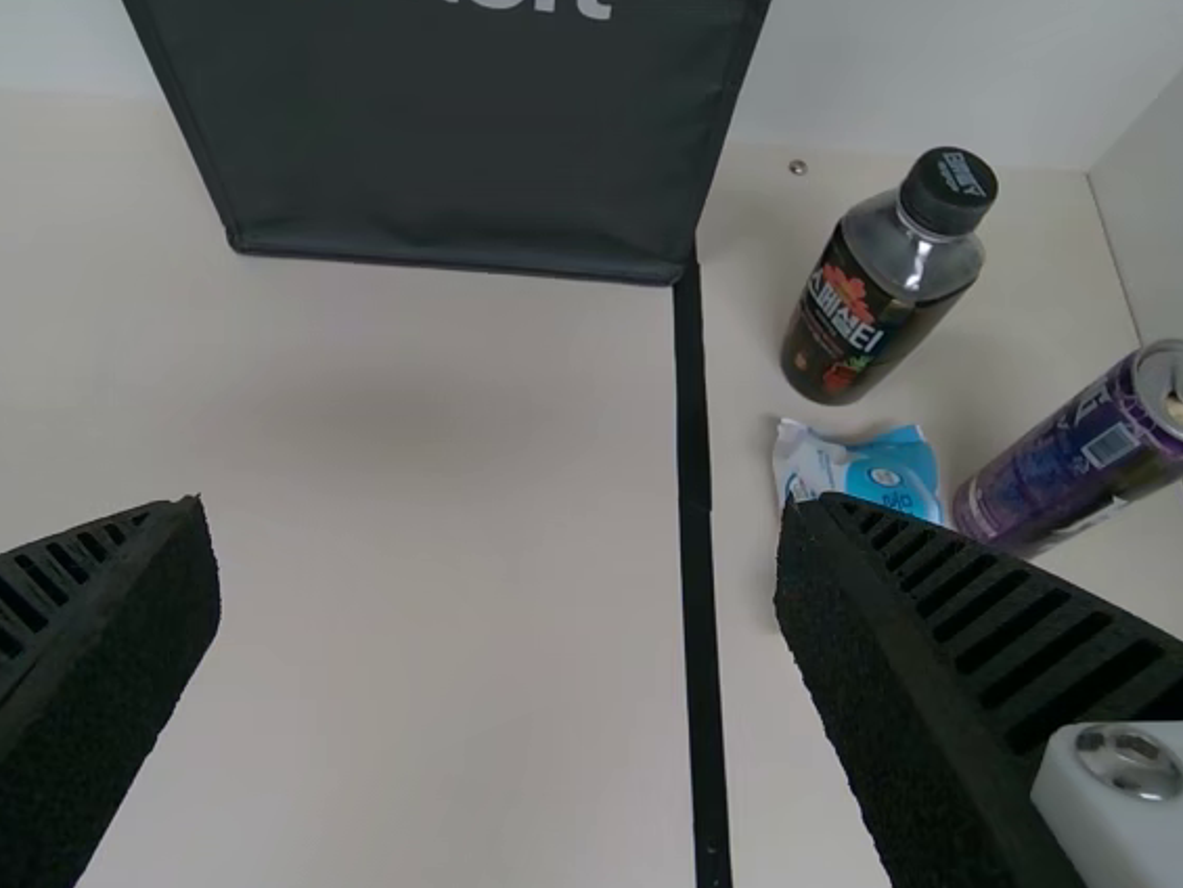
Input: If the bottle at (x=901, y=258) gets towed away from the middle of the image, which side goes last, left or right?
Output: Left
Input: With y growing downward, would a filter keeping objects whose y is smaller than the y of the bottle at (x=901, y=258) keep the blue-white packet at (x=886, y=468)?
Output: No
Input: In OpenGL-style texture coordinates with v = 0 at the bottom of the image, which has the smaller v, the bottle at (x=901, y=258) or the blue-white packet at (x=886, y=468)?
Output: The blue-white packet
